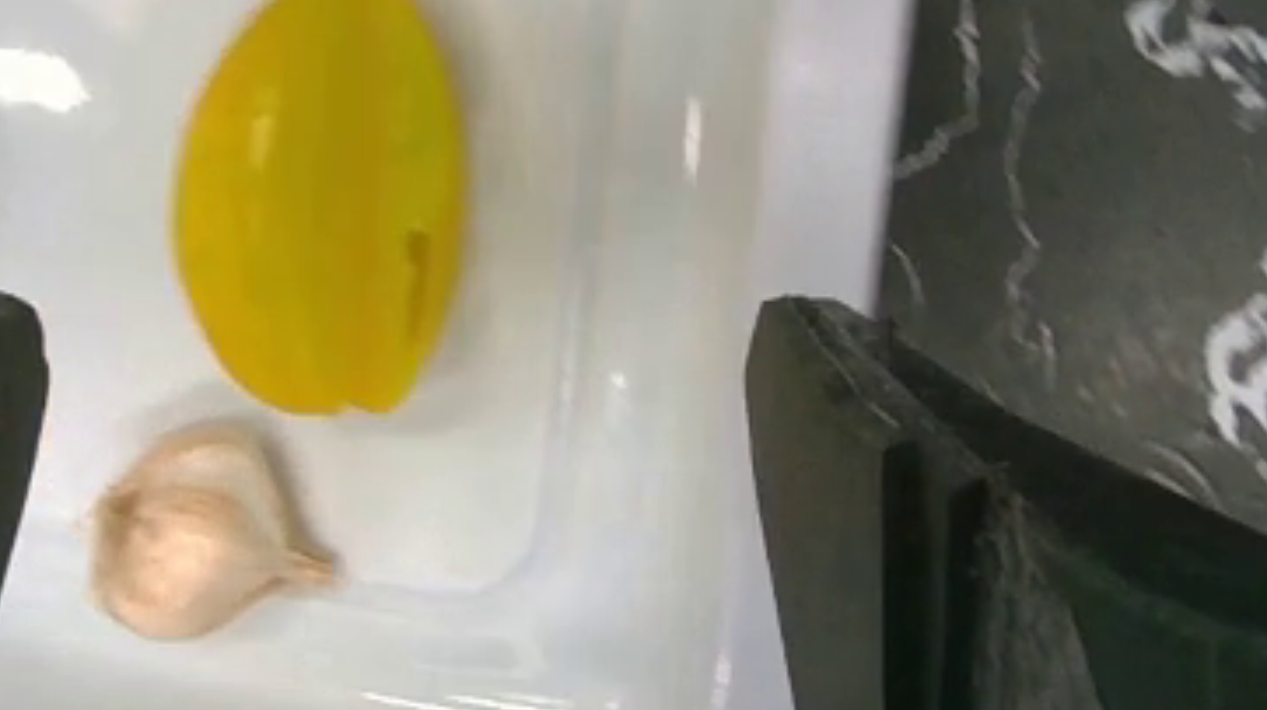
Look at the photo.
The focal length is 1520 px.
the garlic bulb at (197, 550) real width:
4.6 cm
